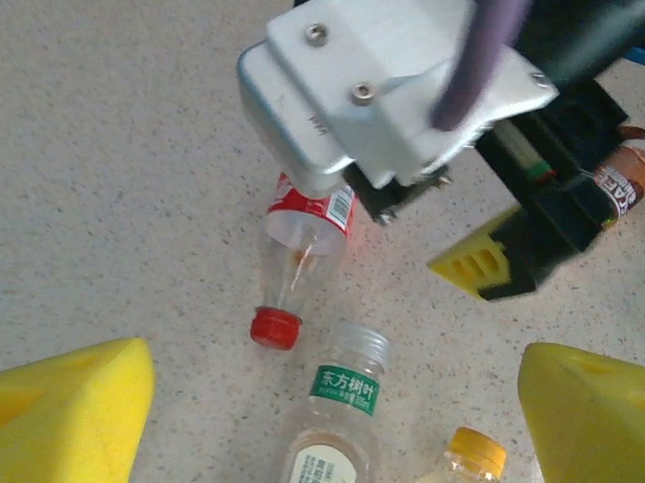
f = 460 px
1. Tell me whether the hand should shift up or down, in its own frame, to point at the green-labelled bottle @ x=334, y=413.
down
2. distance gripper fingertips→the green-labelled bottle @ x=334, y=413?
~0.187 m
